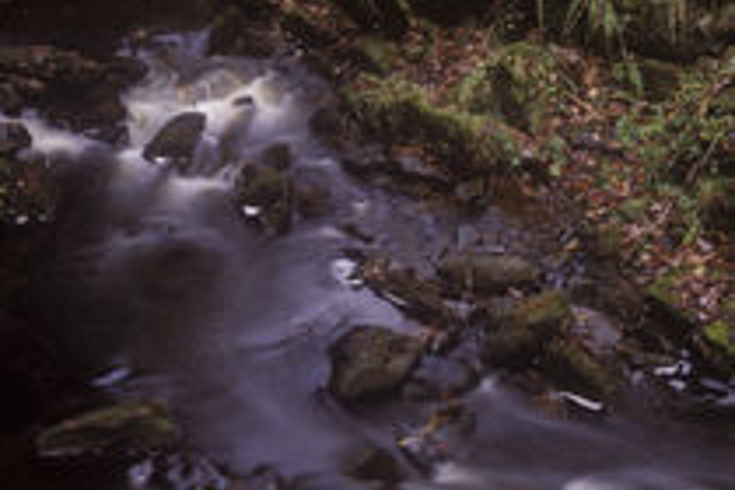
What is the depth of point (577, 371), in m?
4.383
